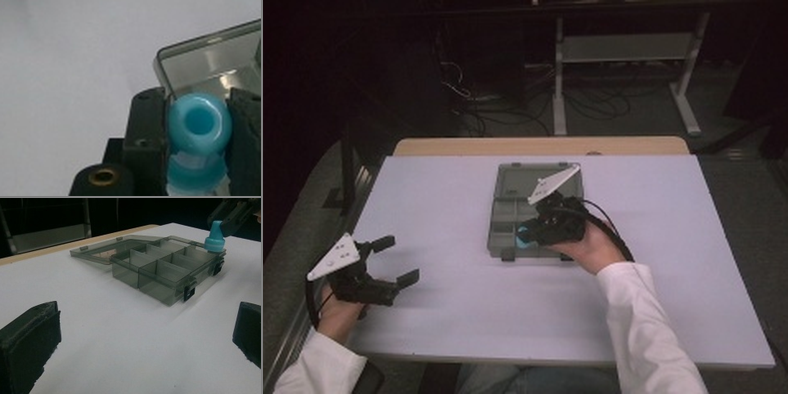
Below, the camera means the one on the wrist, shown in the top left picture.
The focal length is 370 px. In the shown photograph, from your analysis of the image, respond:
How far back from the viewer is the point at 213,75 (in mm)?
228

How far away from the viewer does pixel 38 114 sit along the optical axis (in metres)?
0.233

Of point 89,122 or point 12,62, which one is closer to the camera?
point 89,122

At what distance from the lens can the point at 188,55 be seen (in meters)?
0.200

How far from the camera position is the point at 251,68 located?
0.227 metres

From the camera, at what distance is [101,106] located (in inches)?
9.08

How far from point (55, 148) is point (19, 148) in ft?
0.070

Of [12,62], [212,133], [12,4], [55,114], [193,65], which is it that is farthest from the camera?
[12,4]

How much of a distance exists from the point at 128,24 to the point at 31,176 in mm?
119

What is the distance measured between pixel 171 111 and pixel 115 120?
0.470ft

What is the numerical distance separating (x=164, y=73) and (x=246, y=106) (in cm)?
10.9

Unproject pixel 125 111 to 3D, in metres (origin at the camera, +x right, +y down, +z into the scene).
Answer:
(-0.003, 0.008, 0.227)

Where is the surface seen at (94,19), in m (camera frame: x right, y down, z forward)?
(-0.025, -0.056, 0.265)

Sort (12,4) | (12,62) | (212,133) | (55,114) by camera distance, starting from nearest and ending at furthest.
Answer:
1. (212,133)
2. (55,114)
3. (12,62)
4. (12,4)

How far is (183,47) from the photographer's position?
0.195 m

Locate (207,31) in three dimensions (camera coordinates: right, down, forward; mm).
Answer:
(53, -45, 249)

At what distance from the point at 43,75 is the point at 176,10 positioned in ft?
0.334

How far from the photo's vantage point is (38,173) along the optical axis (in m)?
0.215

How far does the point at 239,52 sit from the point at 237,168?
14.8 cm

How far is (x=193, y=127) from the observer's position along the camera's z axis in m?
0.081

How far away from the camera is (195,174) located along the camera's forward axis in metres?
0.089

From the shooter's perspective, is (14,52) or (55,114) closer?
(55,114)

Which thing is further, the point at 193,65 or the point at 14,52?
the point at 14,52
